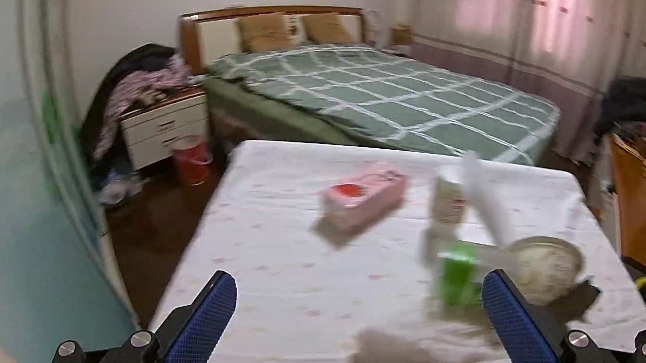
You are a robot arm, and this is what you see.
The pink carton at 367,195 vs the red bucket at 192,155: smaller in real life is the pink carton.
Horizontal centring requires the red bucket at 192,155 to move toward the right.
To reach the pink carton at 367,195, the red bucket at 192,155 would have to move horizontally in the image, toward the right.
